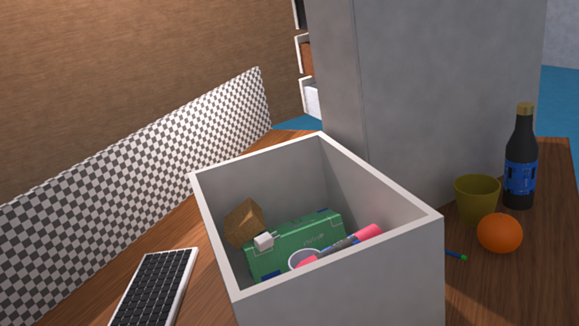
Query: What's the camera-distance offset of the surface at (454, 147) beyond the plug at (265, 240)? Answer in meters. Tell me briefly.
Result: Depth-wise, the surface at (454, 147) exceeds the plug at (265, 240) by 0.139 m.
Query: What's the camera-distance offset of the surface at (164, 148) beyond the box at (291, 240)? Answer in meters. Tell me briefly.
Result: Depth-wise, the surface at (164, 148) exceeds the box at (291, 240) by 0.317 m.
Query: How far does the bottle at (521, 162) lie from the point of view of this shot? Answer in meters. Tell me briefly.
Result: From where the picture was taken, the bottle at (521, 162) is about 0.821 m away.
Query: Distance between the surface at (164, 148) and the box at (291, 240) please
Answer in meters. Tell me briefly.
Result: Straight-line distance, the surface at (164, 148) to the box at (291, 240): 0.508 m.
Query: Is the surface at (531, 125) less than 0.4 m away from where the picture was taken?
Result: No
Query: What's the as-the-crow-flies distance from the surface at (201, 317) to the bottle at (521, 162)? Answer in meters. Tell me briefly.
Result: The surface at (201, 317) and the bottle at (521, 162) are 0.705 m apart.
